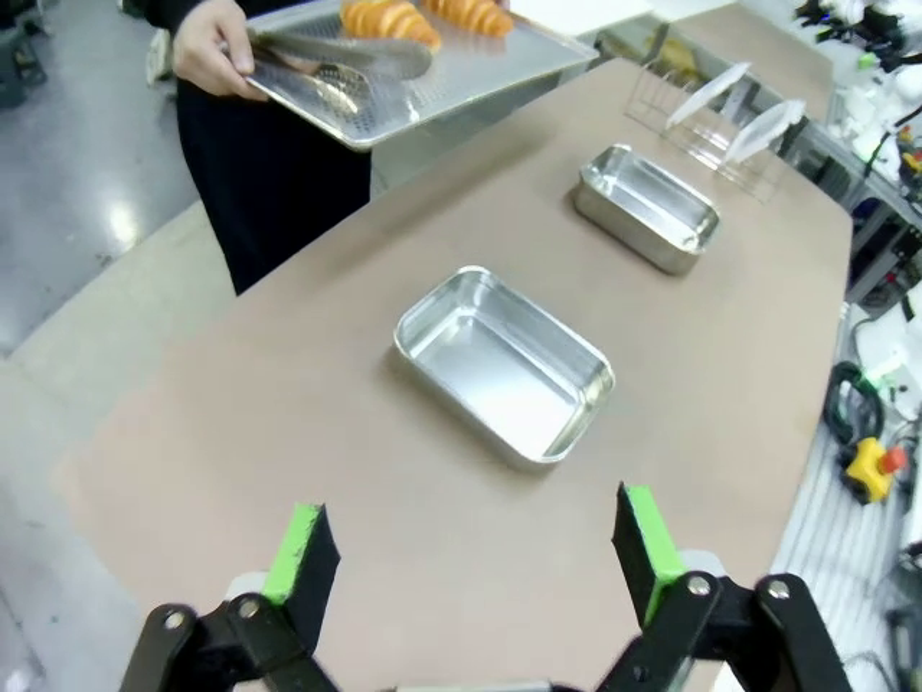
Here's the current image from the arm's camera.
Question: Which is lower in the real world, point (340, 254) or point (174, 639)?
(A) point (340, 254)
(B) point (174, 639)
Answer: A

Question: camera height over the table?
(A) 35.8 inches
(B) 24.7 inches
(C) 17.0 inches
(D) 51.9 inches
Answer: C

